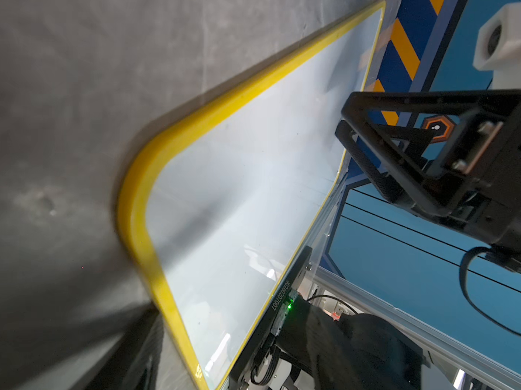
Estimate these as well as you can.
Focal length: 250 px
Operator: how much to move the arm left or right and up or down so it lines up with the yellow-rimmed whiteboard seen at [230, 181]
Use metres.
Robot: Left 0.002 meters and up 0.042 meters.
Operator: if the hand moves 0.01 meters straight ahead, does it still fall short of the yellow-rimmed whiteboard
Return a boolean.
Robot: True
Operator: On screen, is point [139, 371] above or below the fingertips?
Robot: Below.
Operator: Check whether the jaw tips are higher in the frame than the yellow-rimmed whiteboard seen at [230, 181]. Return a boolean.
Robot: False.
